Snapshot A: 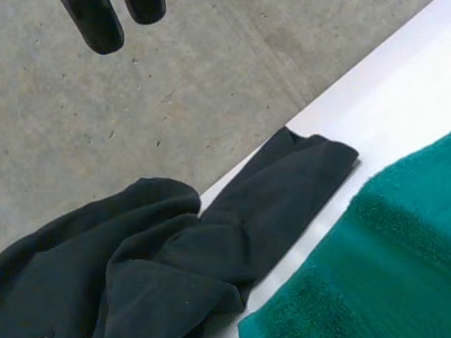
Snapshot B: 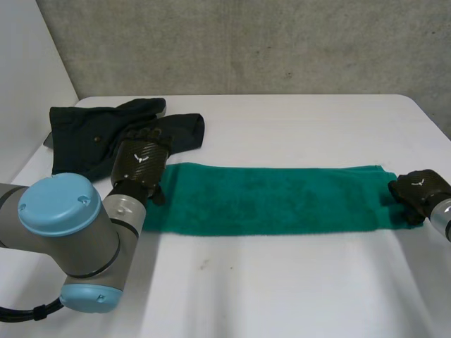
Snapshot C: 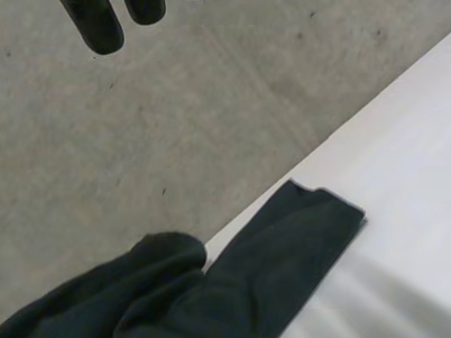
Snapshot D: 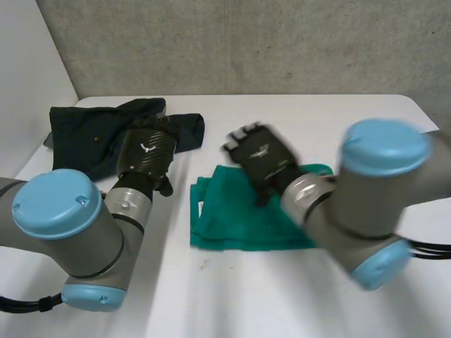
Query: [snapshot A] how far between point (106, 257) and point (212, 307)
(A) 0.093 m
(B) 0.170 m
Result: A
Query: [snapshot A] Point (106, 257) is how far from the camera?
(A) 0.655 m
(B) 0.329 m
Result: B
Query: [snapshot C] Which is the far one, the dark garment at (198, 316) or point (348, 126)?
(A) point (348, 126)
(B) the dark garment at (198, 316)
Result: A
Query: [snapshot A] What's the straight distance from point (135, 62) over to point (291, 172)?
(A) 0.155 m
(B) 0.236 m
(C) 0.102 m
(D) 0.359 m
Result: D
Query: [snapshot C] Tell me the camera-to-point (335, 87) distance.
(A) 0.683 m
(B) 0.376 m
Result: A
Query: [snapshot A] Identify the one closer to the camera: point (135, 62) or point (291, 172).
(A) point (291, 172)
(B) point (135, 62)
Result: A
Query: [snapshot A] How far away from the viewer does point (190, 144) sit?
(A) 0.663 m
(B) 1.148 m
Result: A
